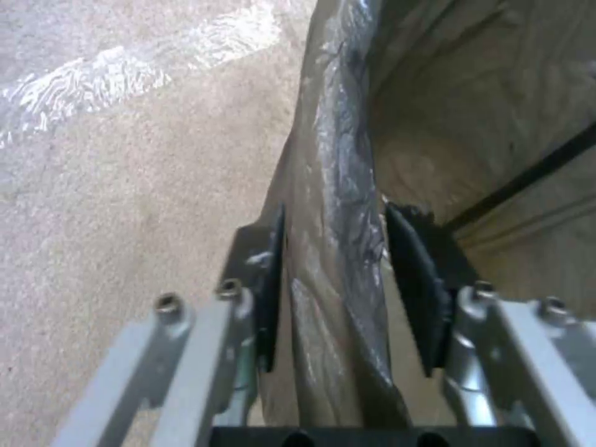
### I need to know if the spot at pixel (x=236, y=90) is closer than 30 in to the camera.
Yes.

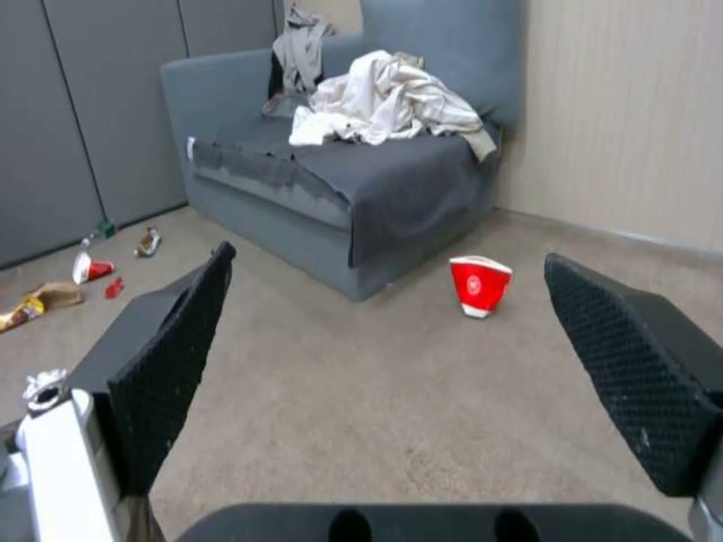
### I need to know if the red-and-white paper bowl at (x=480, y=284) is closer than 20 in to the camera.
No.

